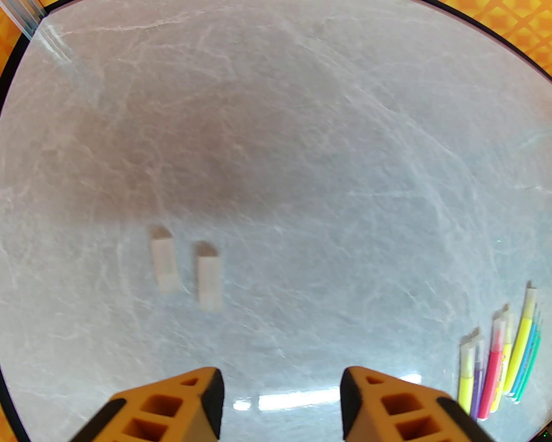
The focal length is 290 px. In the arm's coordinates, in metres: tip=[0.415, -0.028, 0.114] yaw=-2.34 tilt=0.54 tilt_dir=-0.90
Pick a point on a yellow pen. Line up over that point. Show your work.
Yellow pen: at (468, 348)
Going straight down, the gripper lands at: (247, 307)
Gap right in the picture: about 0.205 m
Gap up in the picture: about -0.059 m
Picture right, in the arm's axes = (cos(yaw), sin(yaw)) = (cos(-2.34), sin(-2.34)) = (-0.696, -0.718)
Picture up, in the arm's axes = (-sin(yaw), cos(yaw)) = (0.718, -0.696)
Move = gap right * picture right + gap up * picture up = 0.205 * (-0.696, -0.718) + (-0.059) * (0.718, -0.696) = (-0.185, -0.106) m
Target = tip + move = (0.415, -0.028) + (-0.185, -0.106) = (0.230, -0.134) m
Length of the move = sqrt((-0.185)^2 + (-0.106)^2) = 0.213 m
Lined up before the move (within 0.02 m)? 0.213 >= 0.02, so no
